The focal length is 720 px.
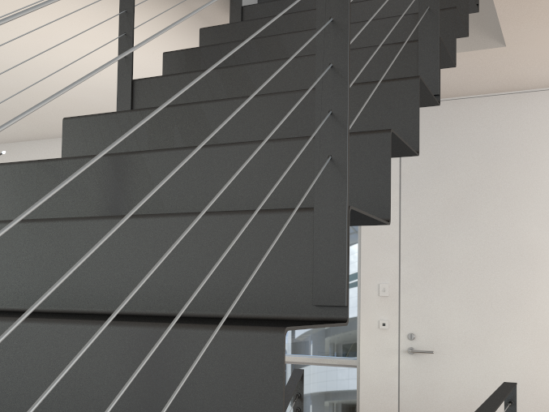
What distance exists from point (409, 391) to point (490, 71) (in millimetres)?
1787

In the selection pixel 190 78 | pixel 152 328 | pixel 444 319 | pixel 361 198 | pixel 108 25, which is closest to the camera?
pixel 152 328

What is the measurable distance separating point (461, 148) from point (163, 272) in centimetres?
330

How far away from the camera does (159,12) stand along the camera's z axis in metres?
3.00

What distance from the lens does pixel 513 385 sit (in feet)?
9.39

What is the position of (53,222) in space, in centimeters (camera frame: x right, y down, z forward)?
(-38, 3, 123)

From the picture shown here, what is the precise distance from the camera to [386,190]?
1.27m

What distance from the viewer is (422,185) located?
4.22 metres

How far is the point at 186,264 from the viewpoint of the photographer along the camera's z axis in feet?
3.68

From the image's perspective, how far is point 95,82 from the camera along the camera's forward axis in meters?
3.94

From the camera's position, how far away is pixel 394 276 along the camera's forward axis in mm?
4216

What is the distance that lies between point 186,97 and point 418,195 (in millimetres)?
2459

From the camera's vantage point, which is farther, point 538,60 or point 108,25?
point 538,60

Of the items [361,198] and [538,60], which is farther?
[538,60]

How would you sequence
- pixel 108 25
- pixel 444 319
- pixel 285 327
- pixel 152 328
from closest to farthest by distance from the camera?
pixel 285 327
pixel 152 328
pixel 108 25
pixel 444 319

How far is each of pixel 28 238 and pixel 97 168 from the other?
304 millimetres

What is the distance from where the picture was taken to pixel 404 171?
14.0ft

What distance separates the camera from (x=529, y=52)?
137 inches

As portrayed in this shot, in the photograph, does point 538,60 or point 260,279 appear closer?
point 260,279

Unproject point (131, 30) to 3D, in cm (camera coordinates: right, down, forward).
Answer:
(-42, -51, 211)

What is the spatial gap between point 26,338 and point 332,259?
43 cm

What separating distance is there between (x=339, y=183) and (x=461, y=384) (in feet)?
10.7

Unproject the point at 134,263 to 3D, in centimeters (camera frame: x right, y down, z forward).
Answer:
(-23, 9, 116)
